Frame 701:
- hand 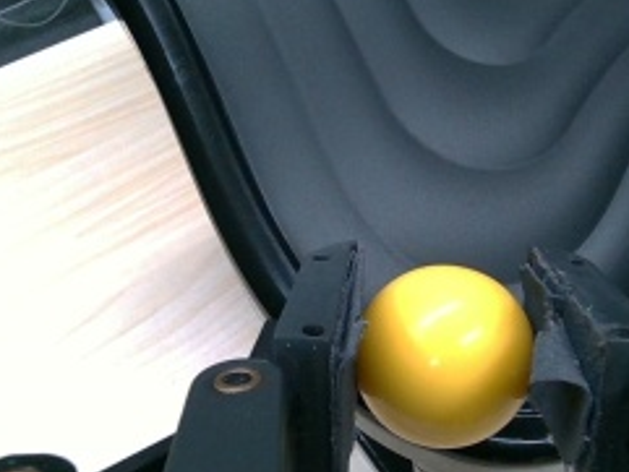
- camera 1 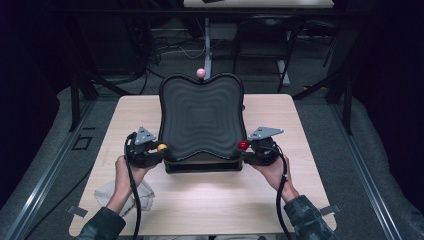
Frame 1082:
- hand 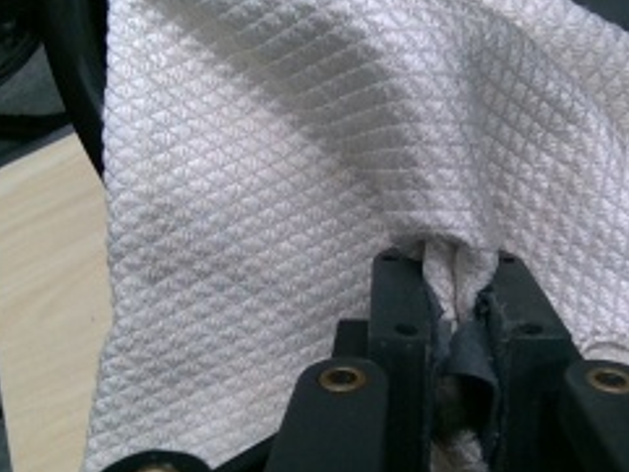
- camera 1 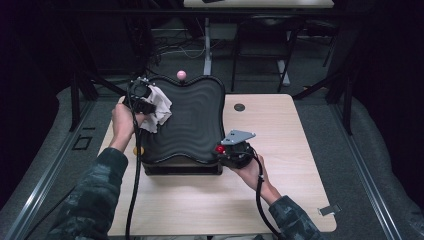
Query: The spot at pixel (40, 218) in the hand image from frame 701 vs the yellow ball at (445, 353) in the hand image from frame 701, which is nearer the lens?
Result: Of the spot at pixel (40, 218) in the hand image from frame 701 and the yellow ball at (445, 353) in the hand image from frame 701, the shallower in depth is the yellow ball at (445, 353) in the hand image from frame 701.
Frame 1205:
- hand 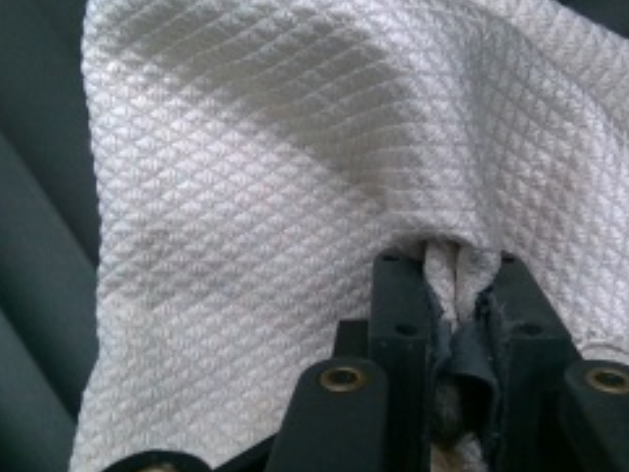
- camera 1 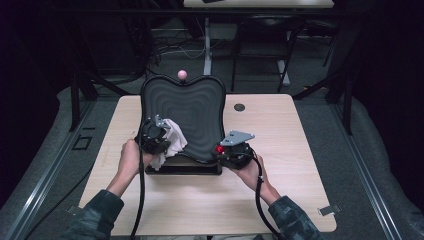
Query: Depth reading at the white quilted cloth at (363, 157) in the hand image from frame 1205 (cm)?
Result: The camera is separated from the white quilted cloth at (363, 157) in the hand image from frame 1205 by 11.5cm.
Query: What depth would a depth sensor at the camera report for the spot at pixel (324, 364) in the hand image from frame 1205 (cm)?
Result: The distance between the lens and the spot at pixel (324, 364) in the hand image from frame 1205 is 7.7cm.
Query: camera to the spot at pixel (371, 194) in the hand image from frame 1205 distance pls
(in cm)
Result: The spot at pixel (371, 194) in the hand image from frame 1205 has a depth from the camera of 11.9cm.
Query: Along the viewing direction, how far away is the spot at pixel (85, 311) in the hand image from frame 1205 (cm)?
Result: The spot at pixel (85, 311) in the hand image from frame 1205 lies at roughly 23.2cm from the camera.
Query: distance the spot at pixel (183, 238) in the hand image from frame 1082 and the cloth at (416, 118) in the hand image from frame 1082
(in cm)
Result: The 3D distance between the spot at pixel (183, 238) in the hand image from frame 1082 and the cloth at (416, 118) in the hand image from frame 1082 comes to 6.3cm.
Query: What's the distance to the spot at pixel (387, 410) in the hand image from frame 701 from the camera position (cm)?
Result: The spot at pixel (387, 410) in the hand image from frame 701 appears at a camera distance of 9.1cm.
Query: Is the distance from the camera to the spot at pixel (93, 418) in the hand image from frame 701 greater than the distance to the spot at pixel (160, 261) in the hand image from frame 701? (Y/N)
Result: N.
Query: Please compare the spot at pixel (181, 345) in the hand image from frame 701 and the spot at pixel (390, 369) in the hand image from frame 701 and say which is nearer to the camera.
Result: Of the spot at pixel (390, 369) in the hand image from frame 701 and the spot at pixel (181, 345) in the hand image from frame 701, the one nearer the lens is the spot at pixel (390, 369) in the hand image from frame 701.
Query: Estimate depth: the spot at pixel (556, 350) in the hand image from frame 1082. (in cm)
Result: Along the camera's viewing axis, the spot at pixel (556, 350) in the hand image from frame 1082 is 7.6cm out.
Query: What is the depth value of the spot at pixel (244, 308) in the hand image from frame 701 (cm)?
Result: The camera sees the spot at pixel (244, 308) in the hand image from frame 701 at a depth of 26.9cm.
